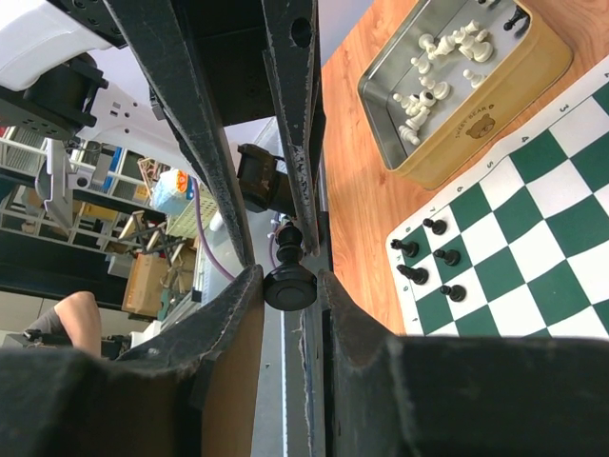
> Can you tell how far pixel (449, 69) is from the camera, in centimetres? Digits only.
45.6
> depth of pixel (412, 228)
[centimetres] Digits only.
44.7
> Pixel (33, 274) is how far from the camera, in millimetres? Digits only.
4120
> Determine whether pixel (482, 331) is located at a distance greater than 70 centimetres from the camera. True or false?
False
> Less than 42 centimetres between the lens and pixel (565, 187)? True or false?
True
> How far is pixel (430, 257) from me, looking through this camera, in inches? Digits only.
16.2
